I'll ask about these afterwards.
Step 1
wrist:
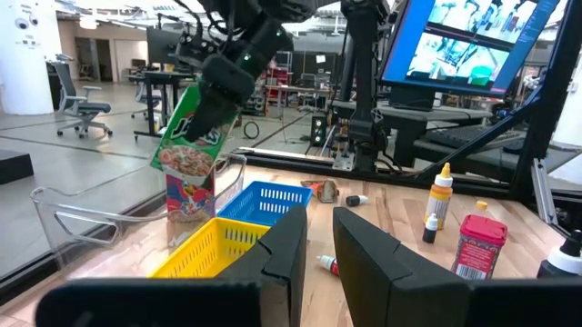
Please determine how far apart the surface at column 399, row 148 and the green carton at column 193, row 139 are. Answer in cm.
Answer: ~82 centimeters.
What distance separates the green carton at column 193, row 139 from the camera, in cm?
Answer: ~39 centimeters.
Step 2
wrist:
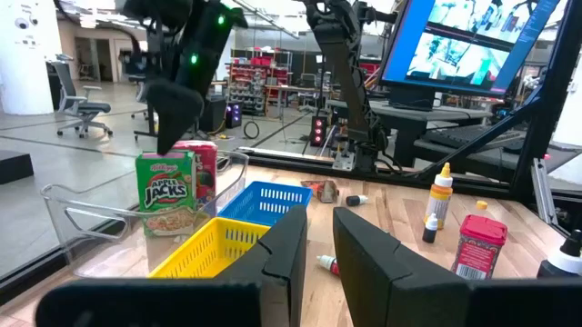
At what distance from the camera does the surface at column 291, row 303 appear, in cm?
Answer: ~6 centimeters.
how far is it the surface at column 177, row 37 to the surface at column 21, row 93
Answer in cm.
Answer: ~459 centimeters.
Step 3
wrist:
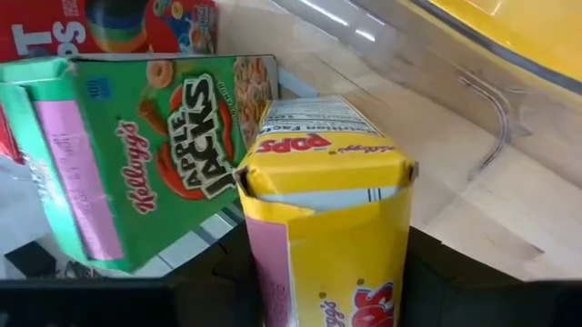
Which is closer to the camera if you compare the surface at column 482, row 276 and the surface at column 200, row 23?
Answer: The surface at column 482, row 276.
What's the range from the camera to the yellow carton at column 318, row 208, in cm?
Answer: ~6 centimeters.
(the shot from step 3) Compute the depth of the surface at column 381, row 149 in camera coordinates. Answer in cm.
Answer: ~6 centimeters.
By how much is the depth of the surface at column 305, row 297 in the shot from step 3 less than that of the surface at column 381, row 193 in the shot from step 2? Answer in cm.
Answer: 63 centimeters.
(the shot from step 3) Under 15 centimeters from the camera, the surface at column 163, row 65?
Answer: Yep.
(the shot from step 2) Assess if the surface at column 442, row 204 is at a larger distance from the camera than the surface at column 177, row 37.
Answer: Yep.
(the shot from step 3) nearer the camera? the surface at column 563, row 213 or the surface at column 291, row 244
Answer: The surface at column 291, row 244.
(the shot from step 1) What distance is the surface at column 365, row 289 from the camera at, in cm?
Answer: ~7 centimeters.
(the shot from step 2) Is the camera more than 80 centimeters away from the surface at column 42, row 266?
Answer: Nope.
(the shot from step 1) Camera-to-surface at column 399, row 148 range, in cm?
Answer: ~104 centimeters.
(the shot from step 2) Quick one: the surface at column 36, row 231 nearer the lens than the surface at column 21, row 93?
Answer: Yep.
